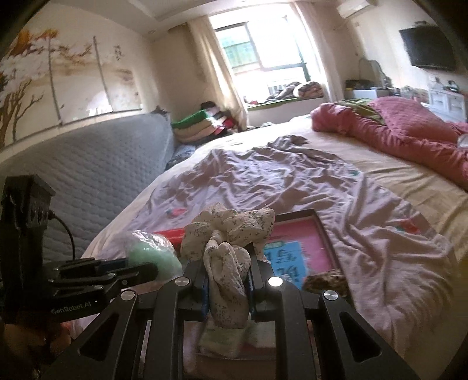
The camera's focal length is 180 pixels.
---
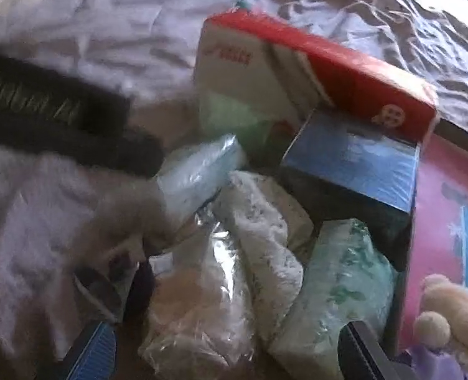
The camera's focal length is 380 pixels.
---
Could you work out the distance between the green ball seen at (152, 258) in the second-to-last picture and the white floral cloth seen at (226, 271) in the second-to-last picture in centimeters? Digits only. 11.0
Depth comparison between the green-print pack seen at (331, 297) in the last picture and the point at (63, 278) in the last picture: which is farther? point at (63, 278) in the last picture
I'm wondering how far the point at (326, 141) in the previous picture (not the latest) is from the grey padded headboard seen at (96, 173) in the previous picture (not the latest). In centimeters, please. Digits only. 128.0
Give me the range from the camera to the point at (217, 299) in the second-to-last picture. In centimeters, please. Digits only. 8.1
